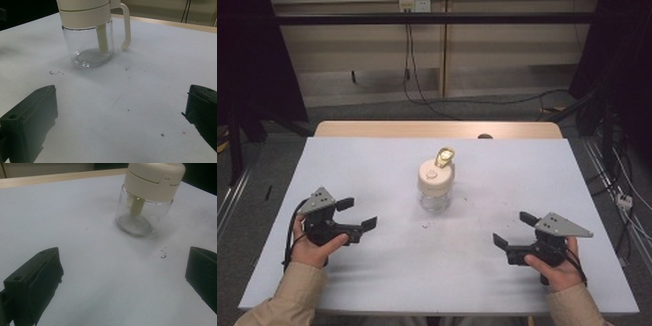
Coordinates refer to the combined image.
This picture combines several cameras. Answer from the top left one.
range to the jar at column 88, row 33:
22.0cm
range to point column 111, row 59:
27.5cm
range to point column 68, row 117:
17.8cm
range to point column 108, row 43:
24.7cm
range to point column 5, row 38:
41.1cm
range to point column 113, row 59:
27.4cm
